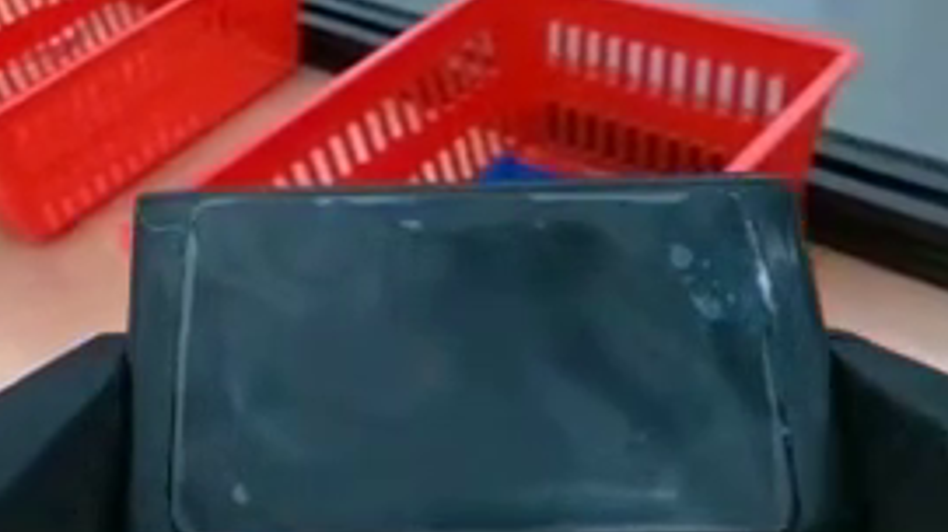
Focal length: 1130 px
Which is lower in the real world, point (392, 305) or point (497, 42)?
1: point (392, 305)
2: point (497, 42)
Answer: 2: point (497, 42)
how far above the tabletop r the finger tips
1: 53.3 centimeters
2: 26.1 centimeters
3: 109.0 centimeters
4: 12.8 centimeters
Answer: 4: 12.8 centimeters
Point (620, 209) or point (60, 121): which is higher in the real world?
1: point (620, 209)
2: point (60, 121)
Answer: 1: point (620, 209)
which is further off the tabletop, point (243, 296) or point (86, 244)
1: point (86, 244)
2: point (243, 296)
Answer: 2: point (243, 296)
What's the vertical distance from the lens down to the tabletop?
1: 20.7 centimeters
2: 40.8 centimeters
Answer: 1: 20.7 centimeters
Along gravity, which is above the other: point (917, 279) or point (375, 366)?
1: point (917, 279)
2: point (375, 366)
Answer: 2: point (375, 366)
